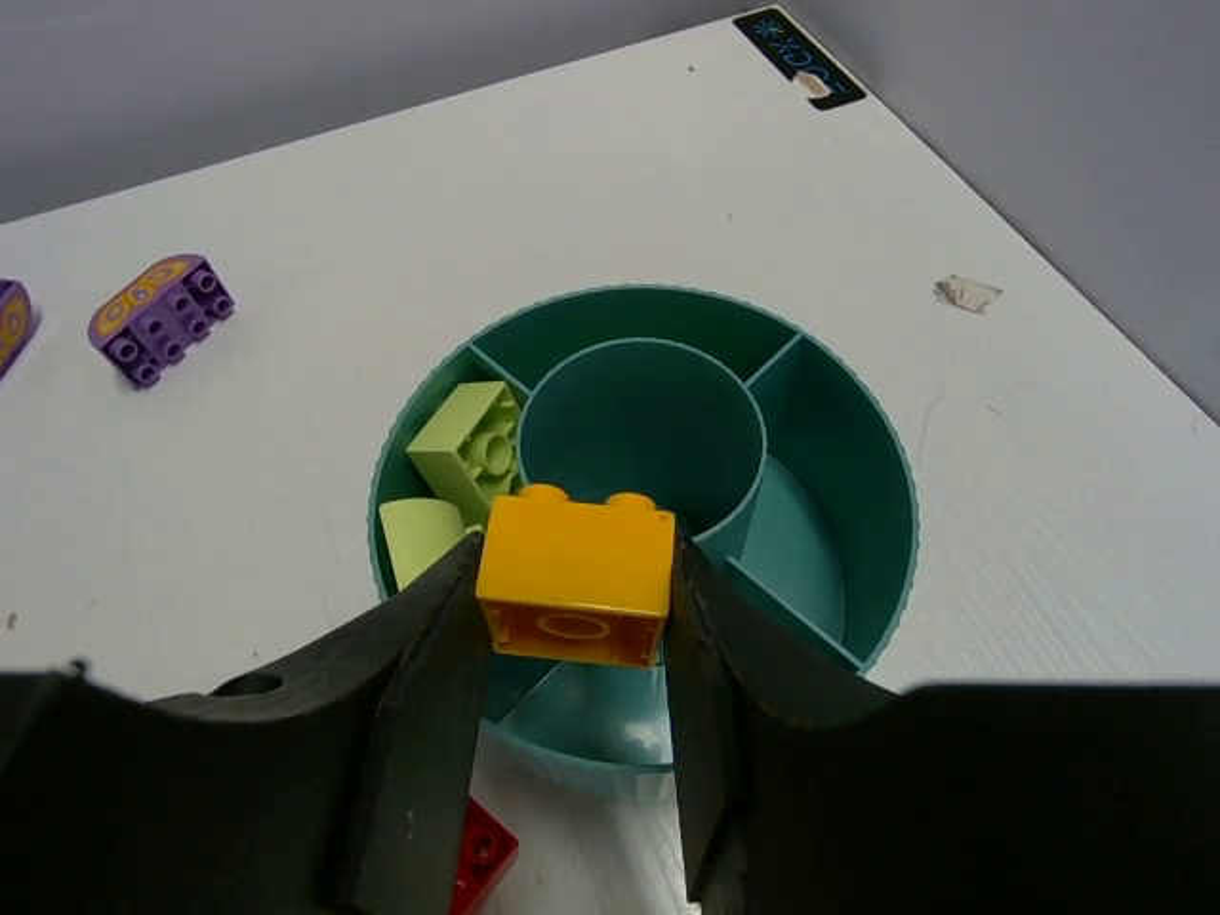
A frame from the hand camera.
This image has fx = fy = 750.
How far away does the yellow lego sit from the point where this was shot? Use millimeters. Just the number. 124
how long the purple brick at column 166, row 309 in real life
Use millimeters. Just the number. 62
How far apart are the purple brick at column 166, row 309 and the yellow lego at column 574, row 572 in real space, point to point? Use millimeters. Just the number. 307
